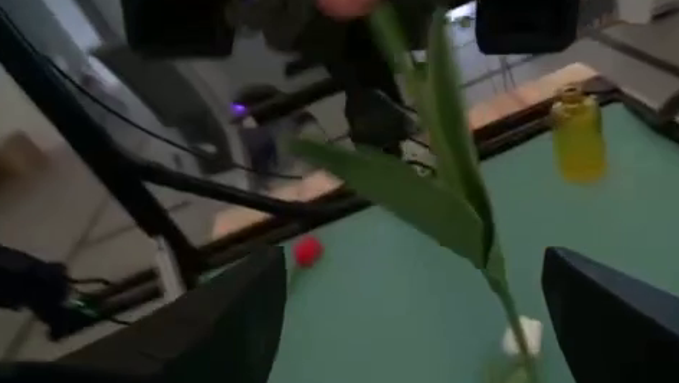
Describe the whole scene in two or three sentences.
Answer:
A camera looks past dark gripper jaws at a tabletop workspace, with a leafy flower stem in the foreground. A few small items sit on the surface, and a cluttered, blurry room with dark frames and cables lies beyond its edge.
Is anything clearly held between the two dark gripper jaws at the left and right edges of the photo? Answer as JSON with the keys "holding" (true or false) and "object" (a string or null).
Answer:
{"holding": false, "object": null}
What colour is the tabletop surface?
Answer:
Green
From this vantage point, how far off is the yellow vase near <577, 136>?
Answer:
Approx. 56.4 cm
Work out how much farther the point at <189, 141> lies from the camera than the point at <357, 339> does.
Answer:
Approx. 128.2 cm
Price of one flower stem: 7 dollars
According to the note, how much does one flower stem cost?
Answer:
7 dollars
